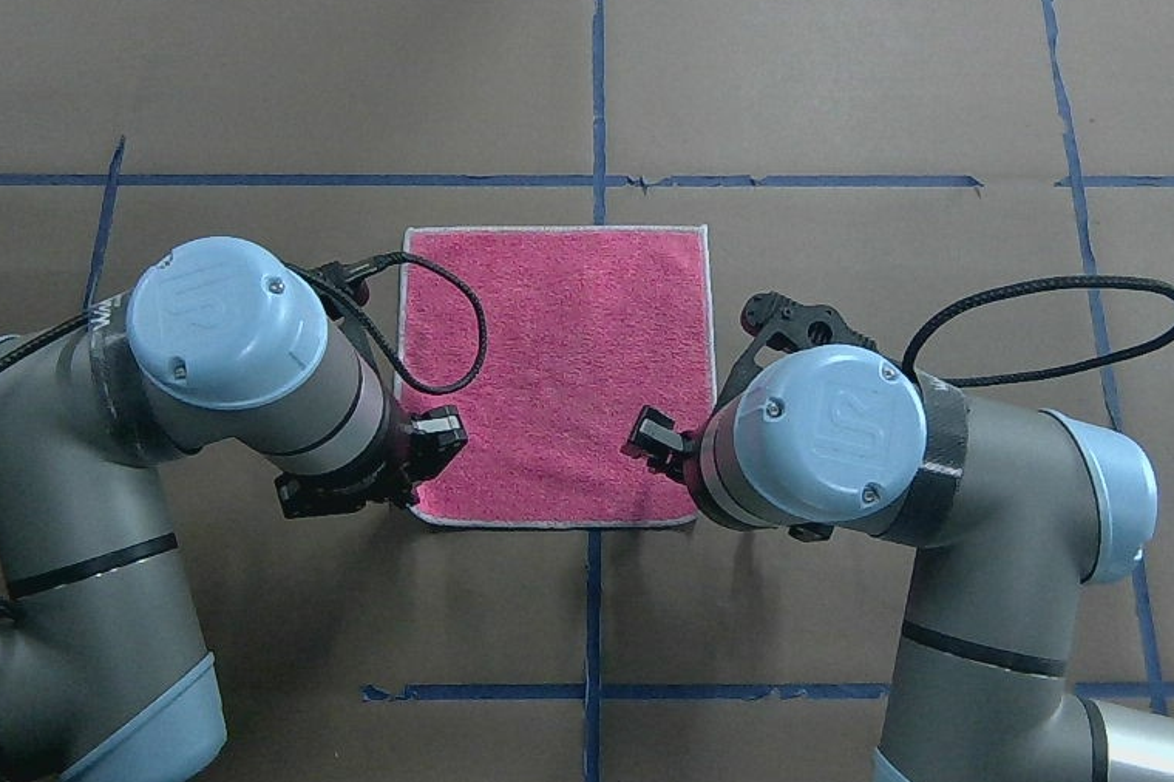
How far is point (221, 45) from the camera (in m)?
0.939
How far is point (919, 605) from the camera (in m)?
0.507
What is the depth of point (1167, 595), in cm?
78.5
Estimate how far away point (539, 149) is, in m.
0.906
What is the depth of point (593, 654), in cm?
76.6
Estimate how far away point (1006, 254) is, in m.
0.882
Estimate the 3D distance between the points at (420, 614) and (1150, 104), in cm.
73.3
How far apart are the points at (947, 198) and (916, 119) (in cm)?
7.8
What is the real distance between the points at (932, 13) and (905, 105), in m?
0.101
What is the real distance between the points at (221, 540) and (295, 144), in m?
0.326
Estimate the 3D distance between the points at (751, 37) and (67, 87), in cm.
59.3
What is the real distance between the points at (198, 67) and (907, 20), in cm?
62.0
